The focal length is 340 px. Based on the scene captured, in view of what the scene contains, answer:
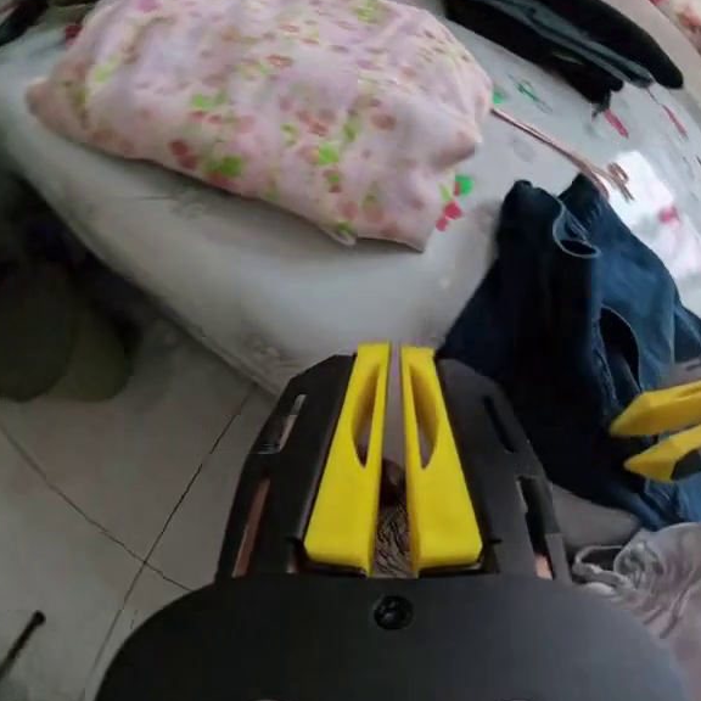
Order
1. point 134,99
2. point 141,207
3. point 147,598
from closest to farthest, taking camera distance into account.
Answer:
point 134,99, point 141,207, point 147,598

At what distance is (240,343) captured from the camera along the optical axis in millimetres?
297

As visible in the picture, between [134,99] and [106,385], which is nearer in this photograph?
[134,99]

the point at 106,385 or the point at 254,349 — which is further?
the point at 106,385

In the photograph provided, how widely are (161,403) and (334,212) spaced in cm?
115.3

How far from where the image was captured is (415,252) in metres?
0.30

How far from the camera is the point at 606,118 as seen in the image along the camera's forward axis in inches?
21.39

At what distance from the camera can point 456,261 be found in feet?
1.04

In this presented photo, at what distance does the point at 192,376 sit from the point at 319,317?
106.7cm

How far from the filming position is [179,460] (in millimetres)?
1108

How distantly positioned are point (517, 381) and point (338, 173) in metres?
0.22

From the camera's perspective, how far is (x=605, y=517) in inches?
12.05

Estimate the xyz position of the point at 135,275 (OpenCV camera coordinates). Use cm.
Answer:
(-21.7, -7.3, 30.6)

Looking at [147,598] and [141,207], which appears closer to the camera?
[141,207]

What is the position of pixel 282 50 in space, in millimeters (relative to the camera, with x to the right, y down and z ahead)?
(-68, -255, 226)

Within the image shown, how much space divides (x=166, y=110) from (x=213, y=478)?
115.8 centimetres

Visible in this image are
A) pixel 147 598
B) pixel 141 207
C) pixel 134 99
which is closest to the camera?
pixel 134 99

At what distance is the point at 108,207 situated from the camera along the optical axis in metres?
0.26

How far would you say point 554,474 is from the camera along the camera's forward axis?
263 mm

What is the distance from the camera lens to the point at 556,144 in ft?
1.41

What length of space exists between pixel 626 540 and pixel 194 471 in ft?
4.02

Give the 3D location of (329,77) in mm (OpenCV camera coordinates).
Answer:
(-25, -221, 227)

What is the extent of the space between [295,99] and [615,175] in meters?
0.62
